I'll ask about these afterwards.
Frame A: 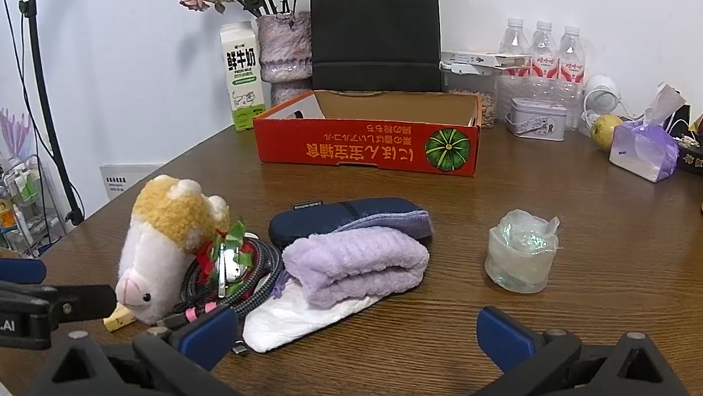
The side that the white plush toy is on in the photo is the left.
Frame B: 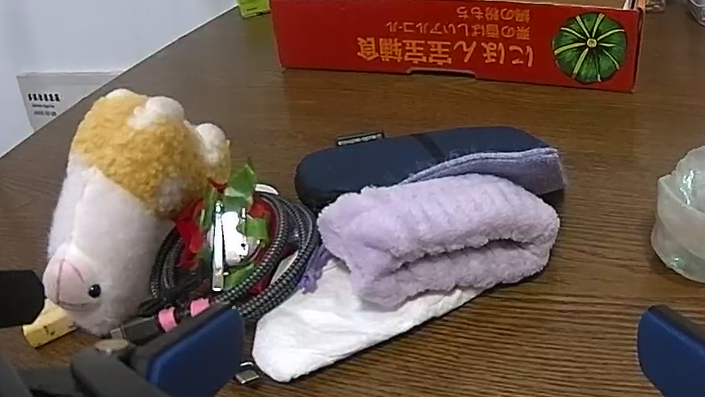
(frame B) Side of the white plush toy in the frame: left.
